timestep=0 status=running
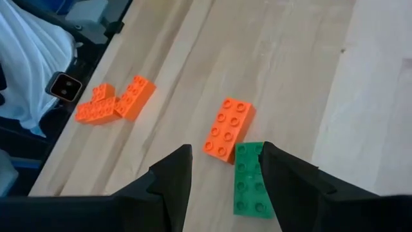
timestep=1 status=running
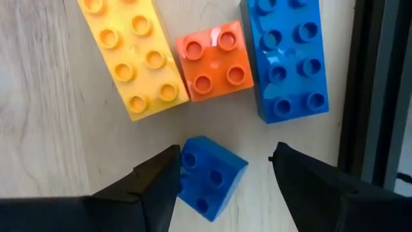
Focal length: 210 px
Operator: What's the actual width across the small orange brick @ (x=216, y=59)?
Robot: 30 millimetres
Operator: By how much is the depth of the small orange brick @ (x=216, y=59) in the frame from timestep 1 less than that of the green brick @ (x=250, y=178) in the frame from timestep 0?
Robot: 87 millimetres
